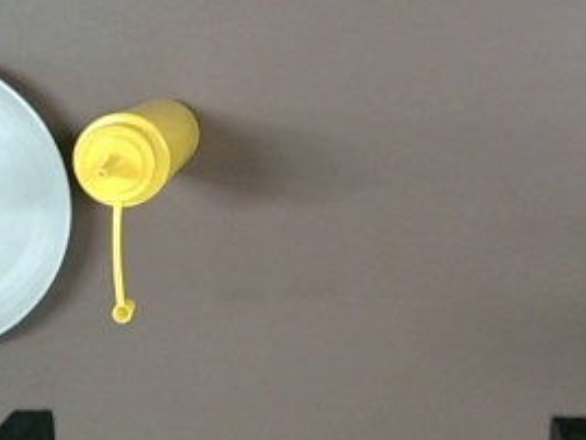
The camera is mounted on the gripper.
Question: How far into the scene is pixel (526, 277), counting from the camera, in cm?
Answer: 57.1 centimetres

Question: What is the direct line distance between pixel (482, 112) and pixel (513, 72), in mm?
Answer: 33 millimetres

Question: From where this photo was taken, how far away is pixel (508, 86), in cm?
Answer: 54.4 centimetres

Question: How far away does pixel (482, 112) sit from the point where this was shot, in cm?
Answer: 54.9 centimetres

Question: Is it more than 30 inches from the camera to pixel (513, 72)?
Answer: No

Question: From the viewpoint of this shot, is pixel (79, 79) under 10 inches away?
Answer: No

